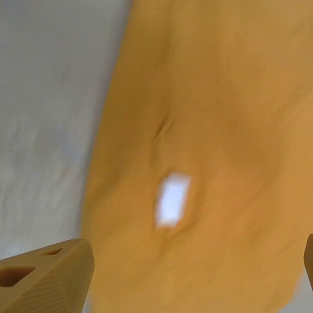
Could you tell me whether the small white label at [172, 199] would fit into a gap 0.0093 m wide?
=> Nope
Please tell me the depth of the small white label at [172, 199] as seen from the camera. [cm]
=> The estimated depth of the small white label at [172, 199] from the camera is 21.1 cm.
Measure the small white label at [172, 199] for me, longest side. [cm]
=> The actual length of the small white label at [172, 199] is close to 4.4 cm.
